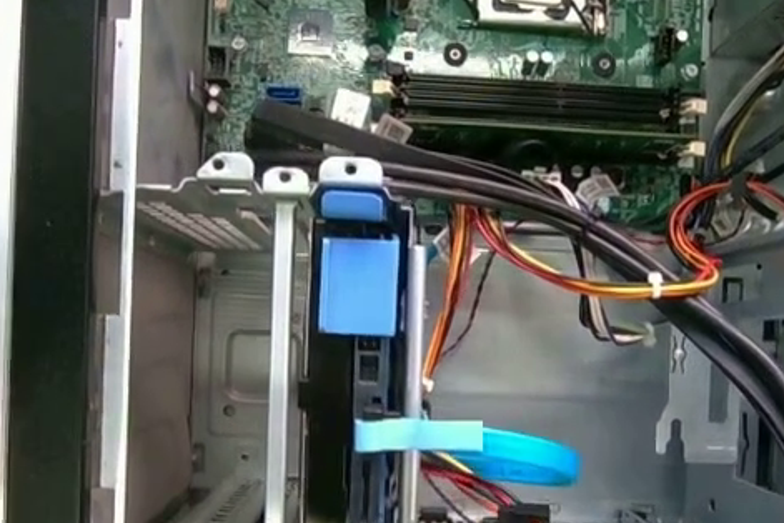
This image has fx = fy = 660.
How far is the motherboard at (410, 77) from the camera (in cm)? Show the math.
Real span ≈ 24.4 cm
Edge pixels: (205, 77), (701, 77)
Span in pixels = 701 - 205 = 496 px
Distance = focal length * real span / span in pixels = 660 * 24.4 / 496 = 32.5 cm
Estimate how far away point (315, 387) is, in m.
0.185
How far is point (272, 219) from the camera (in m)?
0.225
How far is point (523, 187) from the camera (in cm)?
26.5
